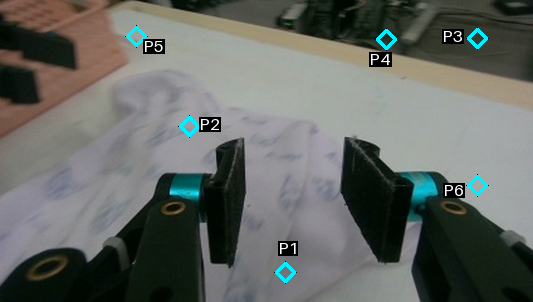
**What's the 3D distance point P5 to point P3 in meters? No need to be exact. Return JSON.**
{"result_m": 1.72}

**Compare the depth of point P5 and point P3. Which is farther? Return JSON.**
{"result": "point P3"}

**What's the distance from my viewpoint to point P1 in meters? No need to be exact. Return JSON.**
{"result_m": 0.18}

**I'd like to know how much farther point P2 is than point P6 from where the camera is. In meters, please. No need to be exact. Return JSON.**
{"result_m": 0.09}

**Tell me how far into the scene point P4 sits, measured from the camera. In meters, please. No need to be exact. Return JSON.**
{"result_m": 1.55}

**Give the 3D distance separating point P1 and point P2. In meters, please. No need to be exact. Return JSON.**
{"result_m": 0.18}

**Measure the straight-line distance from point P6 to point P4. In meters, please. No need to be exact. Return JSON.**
{"result_m": 1.60}

